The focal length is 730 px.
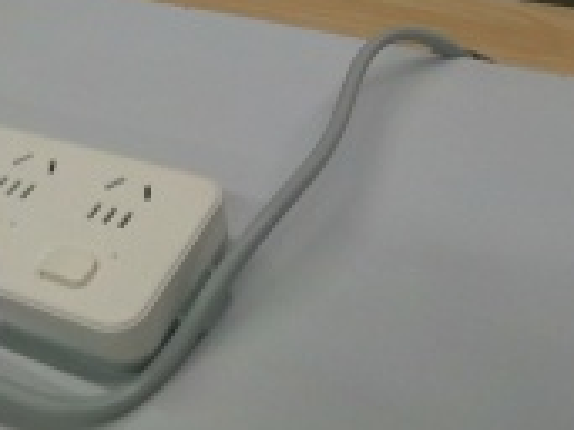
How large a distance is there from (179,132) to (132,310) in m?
0.123

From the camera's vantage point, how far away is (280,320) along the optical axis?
249 millimetres

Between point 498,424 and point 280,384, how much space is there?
0.216ft

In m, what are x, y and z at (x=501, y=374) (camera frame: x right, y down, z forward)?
(0.066, 0.049, 0.231)

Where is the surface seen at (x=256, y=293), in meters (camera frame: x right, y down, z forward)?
(-0.011, 0.027, 0.258)

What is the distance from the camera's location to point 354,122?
321 millimetres

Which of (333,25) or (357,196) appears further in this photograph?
(333,25)

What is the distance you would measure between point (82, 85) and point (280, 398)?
0.198 meters

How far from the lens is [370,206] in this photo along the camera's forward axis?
285 mm

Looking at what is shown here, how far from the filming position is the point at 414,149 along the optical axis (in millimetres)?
307

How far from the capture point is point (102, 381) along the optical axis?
0.232 metres

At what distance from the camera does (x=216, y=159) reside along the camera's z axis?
30.8cm

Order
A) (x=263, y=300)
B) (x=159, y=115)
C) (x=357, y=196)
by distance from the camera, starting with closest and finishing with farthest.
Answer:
(x=263, y=300)
(x=357, y=196)
(x=159, y=115)

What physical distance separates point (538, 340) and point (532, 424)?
3.0 centimetres

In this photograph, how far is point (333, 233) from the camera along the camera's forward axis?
27.6 centimetres

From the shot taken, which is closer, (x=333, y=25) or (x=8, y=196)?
(x=8, y=196)

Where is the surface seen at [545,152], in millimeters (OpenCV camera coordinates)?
(106, -26, 301)

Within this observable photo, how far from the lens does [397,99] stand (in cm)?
33.1

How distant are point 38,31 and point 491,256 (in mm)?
270

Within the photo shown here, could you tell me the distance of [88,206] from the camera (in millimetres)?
250

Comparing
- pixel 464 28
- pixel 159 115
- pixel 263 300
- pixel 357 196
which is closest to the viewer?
pixel 263 300

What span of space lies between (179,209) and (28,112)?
13.5 cm

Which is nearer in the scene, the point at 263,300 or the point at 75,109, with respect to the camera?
the point at 263,300
